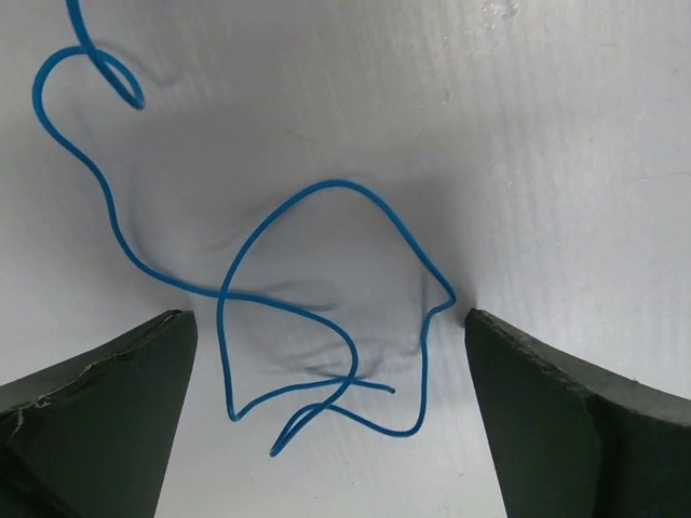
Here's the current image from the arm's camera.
Measure the straight-line distance from the point at (x=375, y=450) to the point at (x=114, y=51). (Unit: centimeters) A rough figure will do. Just the number.

16

Measure the straight-line distance from the point at (x=565, y=477) to the point at (x=44, y=207). (Unit: centimeters) A rough figure will do. Just the number.

15

Measure the straight-line distance from the point at (x=458, y=51) to the point at (x=658, y=349). (Unit: centimeters) A rough figure will do. Just the number.

12

Quick sanity check: the point at (x=44, y=207) more than 10 centimeters out from the camera? Answer yes or no.

yes

